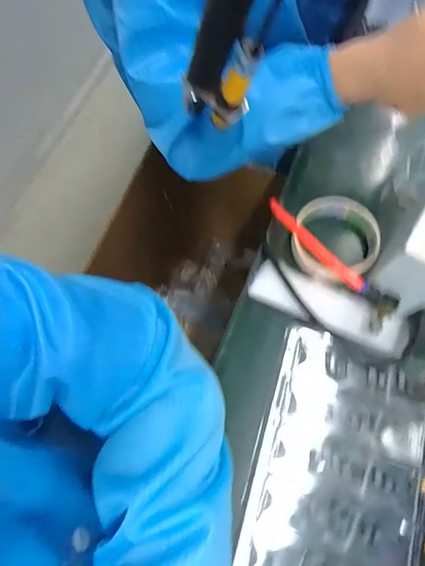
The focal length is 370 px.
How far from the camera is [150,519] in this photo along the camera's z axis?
25.0 centimetres

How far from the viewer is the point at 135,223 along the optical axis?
92.1 centimetres

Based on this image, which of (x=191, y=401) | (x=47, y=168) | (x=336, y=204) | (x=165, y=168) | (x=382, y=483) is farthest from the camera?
(x=47, y=168)

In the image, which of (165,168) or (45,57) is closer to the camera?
(165,168)

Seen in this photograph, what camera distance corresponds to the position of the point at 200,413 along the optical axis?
0.28 metres

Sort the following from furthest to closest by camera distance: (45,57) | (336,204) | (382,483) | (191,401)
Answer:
(45,57), (336,204), (382,483), (191,401)

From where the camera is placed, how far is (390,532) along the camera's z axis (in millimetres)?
295

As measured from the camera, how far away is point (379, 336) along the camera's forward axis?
1.127ft

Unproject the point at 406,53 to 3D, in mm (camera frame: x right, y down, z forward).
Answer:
(161, -190, 304)

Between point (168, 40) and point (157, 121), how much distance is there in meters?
0.09

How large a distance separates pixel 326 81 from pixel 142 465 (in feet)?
1.22

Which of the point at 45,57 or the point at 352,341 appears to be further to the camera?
the point at 45,57

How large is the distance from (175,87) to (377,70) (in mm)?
202

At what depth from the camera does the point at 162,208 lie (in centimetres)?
91.0

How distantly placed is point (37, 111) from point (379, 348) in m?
1.37

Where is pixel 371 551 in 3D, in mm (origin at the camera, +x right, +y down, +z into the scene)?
(126, 214, 292)

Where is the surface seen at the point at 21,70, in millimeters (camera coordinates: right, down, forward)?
(-522, -584, 1007)

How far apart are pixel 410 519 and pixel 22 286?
13.41 inches

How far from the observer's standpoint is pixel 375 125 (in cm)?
44.8

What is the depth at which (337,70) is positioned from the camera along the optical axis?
34.8 centimetres

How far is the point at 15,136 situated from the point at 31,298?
1.30 m

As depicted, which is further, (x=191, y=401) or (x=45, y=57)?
(x=45, y=57)

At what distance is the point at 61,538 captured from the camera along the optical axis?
11.74 inches
